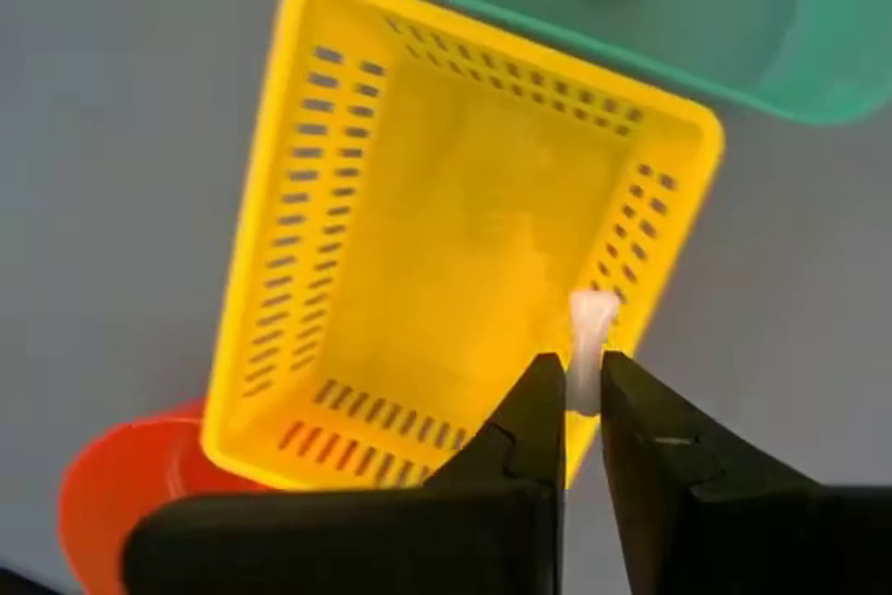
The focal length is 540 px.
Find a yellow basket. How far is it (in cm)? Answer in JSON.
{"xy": [479, 179], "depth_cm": 19.4}
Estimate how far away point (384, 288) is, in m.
0.21
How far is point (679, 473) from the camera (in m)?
0.06
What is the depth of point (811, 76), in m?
0.15
